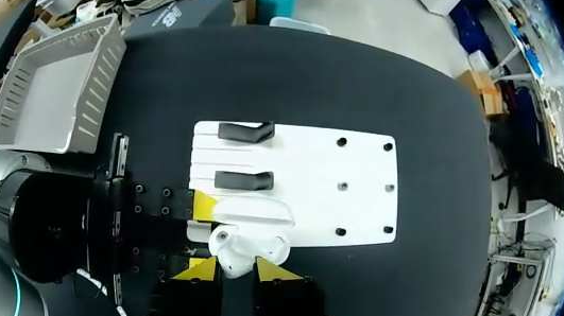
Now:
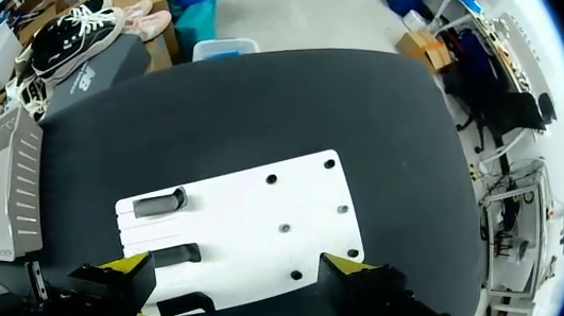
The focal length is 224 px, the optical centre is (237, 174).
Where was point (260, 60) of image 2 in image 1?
[348, 46]
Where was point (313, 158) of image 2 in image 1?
[376, 138]
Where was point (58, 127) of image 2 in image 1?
[145, 47]
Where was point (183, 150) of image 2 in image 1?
[271, 95]
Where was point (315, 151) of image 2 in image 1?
[379, 133]
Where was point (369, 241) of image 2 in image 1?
[402, 224]
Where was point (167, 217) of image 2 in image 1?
[244, 147]
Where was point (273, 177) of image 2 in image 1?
[343, 141]
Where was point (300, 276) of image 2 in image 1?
[343, 233]
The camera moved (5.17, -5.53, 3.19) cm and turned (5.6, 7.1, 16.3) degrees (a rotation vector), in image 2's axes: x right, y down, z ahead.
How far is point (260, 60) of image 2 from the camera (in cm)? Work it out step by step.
Same point in image 1: (348, 46)
Lens distortion: too large to triangulate
Depth: about 32.1 cm
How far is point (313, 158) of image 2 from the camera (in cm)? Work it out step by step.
Same point in image 1: (376, 138)
Lens distortion: too large to triangulate
Depth: about 27.7 cm
